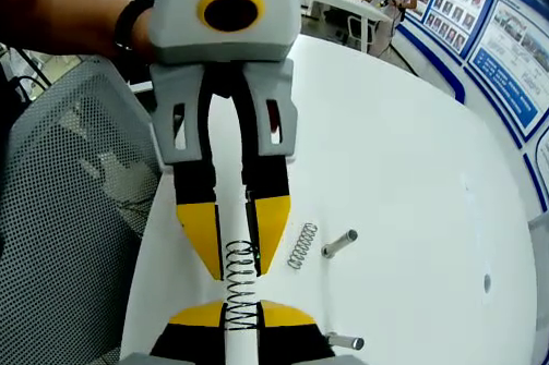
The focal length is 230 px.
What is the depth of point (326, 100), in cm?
38.1
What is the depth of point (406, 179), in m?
0.31
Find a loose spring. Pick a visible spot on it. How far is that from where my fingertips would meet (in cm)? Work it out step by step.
Where the fingertips would meet: at (250, 299), depth ≈ 12.5 cm
Loose spring: at (302, 245), depth ≈ 24.4 cm
Ahead = object depth - fingertip depth = 24.4 - 12.5 = 11.9 cm
Right of the fingertips ≈ 6.2 cm
Down from the fingertips ≈ -0.5 cm
Distance = sqrt(ahead^2 + right^2 + down^2) = sqrt(11.9^2 + 6.2^2 + (-0.5)^2) = 13.4 cm
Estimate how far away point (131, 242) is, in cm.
25.6
